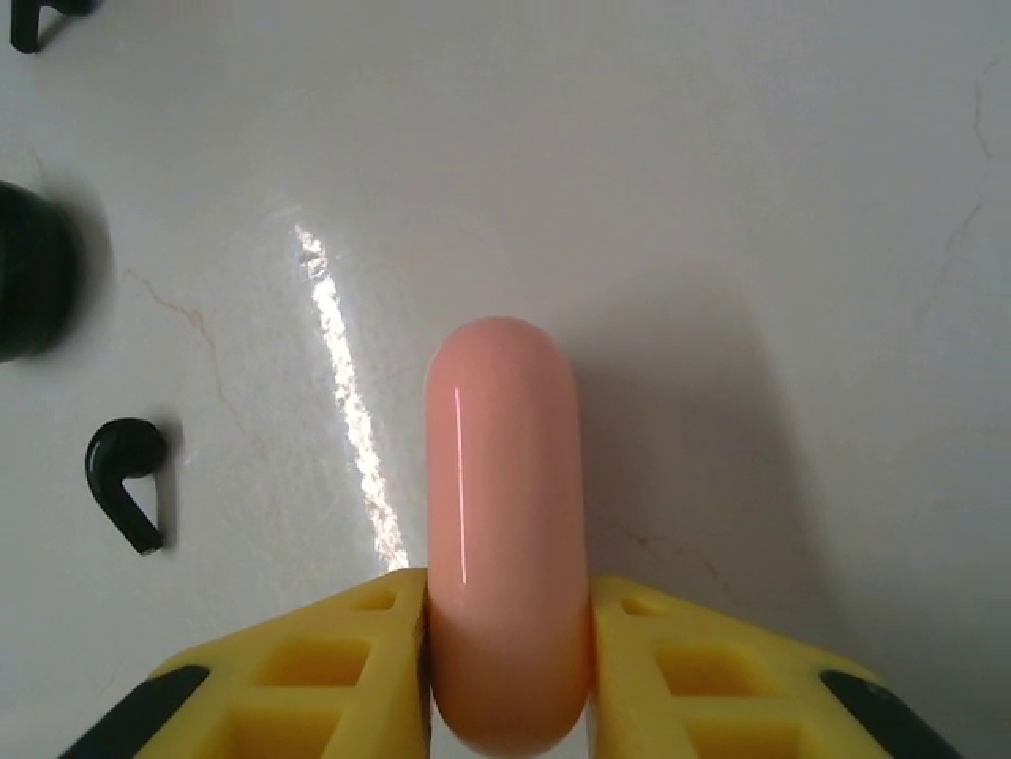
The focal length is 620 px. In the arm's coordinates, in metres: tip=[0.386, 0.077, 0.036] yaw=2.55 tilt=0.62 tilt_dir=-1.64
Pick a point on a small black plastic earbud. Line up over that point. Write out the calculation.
Small black plastic earbud: at (124, 475)
Where the gripper would land: (511, 601)
Error right in the picture ~ -0.105 m
Error up in the picture ~ 0.014 m
Picture right, in the arm's axes = (cos(yaw), sin(yaw)) = (cos(2.55), sin(2.55)) = (-0.830, 0.558)
Picture up, in the arm's axes = (-sin(yaw), cos(yaw)) = (-0.558, -0.830)
Move = error right * picture right + error up * picture up = -0.105 * (-0.830, 0.558) + 0.014 * (-0.558, -0.830) = (0.079, -0.070) m
Target = tip + move = (0.386, 0.077) + (0.079, -0.070) = (0.465, 0.007) m
Length of the move = sqrt(0.079**2 + (-0.070)**2) = 0.106 m
Already lined up (within 0.02 m)? 0.106 >= 0.02, so no
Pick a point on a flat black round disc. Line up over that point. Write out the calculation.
Flat black round disc: at (24, 269)
Where the gripper would land: (511, 601)
Error right in the picture ~ -0.135 m
Error up in the picture ~ 0.065 m
Picture right, in the arm's axes = (cos(yaw), sin(yaw)) = (cos(2.55), sin(2.55)) = (-0.830, 0.558)
Picture up, in the arm's axes = (-sin(yaw), cos(yaw)) = (-0.558, -0.830)
Move = error right * picture right + error up * picture up = -0.135 * (-0.830, 0.558) + 0.065 * (-0.558, -0.830) = (0.076, -0.129) m
Target = tip + move = (0.386, 0.077) + (0.076, -0.129) = (0.462, -0.052) m
Length of the move = sqrt(0.076**2 + (-0.129)**2) = 0.150 m
Already lined up (within 0.02 m)? 0.150 >= 0.02, so no
